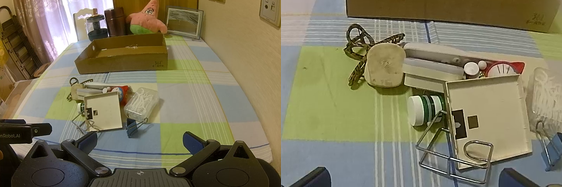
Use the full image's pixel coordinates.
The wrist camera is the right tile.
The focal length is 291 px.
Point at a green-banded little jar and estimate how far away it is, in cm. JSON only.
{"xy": [424, 108], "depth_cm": 29.1}
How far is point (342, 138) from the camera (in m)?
0.288
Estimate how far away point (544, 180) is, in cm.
27.7
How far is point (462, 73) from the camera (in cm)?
29.6
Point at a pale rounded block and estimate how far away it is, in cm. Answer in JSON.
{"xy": [384, 65], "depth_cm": 31.9}
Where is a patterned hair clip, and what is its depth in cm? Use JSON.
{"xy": [355, 48], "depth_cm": 37.6}
